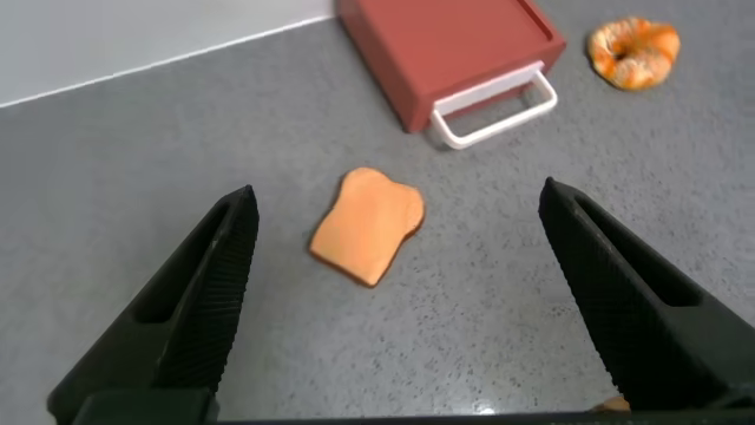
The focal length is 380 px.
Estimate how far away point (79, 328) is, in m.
0.367
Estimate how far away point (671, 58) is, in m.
0.483
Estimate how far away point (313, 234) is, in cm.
41.4
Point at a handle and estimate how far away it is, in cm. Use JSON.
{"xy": [527, 74], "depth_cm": 45.0}
